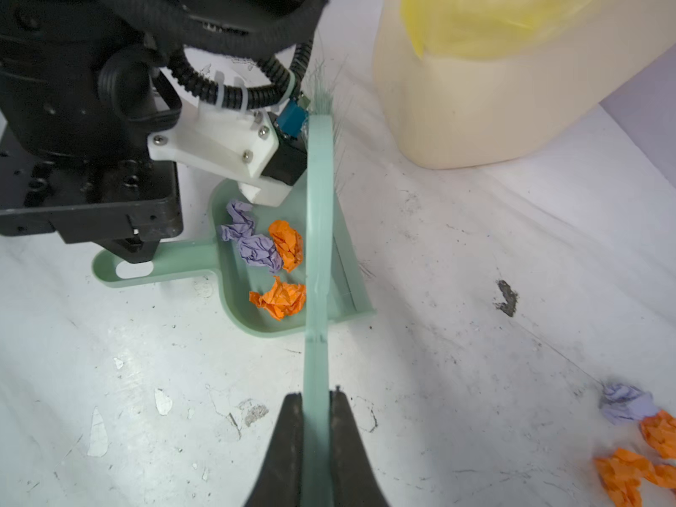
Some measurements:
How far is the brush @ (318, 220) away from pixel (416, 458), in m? 0.217m.
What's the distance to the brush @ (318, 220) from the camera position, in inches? 3.8in.
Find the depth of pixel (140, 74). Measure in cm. 10.8cm.
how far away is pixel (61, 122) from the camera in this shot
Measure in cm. 9.8cm.
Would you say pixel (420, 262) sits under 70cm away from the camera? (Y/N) Y.
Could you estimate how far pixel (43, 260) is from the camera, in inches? 8.7in.
